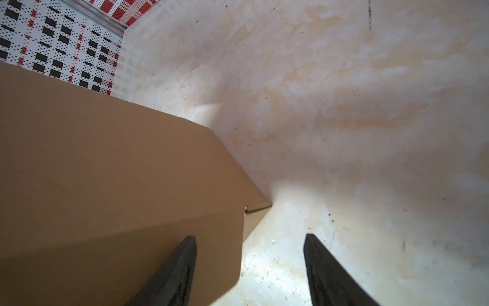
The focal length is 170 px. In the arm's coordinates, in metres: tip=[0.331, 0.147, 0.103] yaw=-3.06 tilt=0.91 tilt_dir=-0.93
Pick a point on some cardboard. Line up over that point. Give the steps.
Cardboard: at (119, 179)
Spot straight below the gripper: (300, 225)
Offset right in the picture ≈ -0.057 m
Offset up in the picture ≈ 0.035 m
Picture right, in the arm's axes = (cos(yaw), sin(yaw)) = (cos(-3.06), sin(-3.06)) = (-0.997, -0.082)
Picture up, in the arm's axes = (-sin(yaw), cos(yaw)) = (0.082, -0.997)
Move = offset right × picture right + offset up × picture up = -0.057 × (-0.997, -0.082) + 0.035 × (0.082, -0.997) = (0.060, -0.030) m
Goal = tip + move = (0.331, 0.147) + (0.060, -0.030) = (0.391, 0.117) m
Distance to move = √(0.060² + (-0.030)²) = 0.067 m
Already lined up (within 0.02 m)? 0.067 ≥ 0.02, so no
